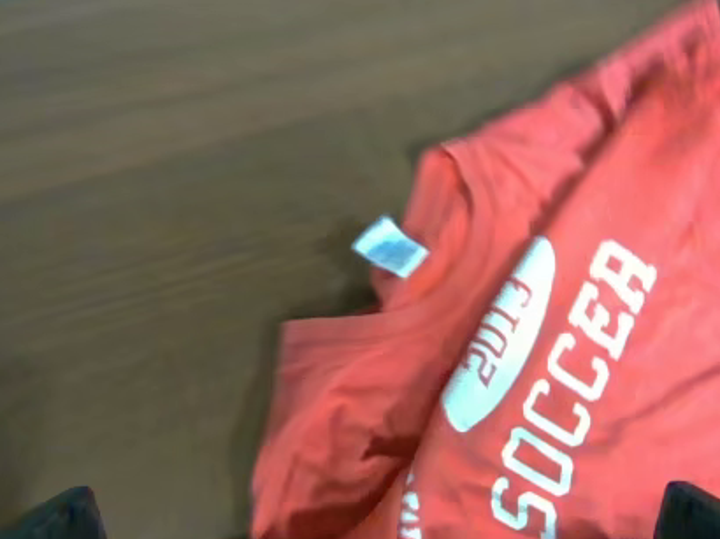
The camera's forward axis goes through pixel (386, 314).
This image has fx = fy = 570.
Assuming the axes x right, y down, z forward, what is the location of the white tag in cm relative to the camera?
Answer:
(0.0, -4.5, 37.4)
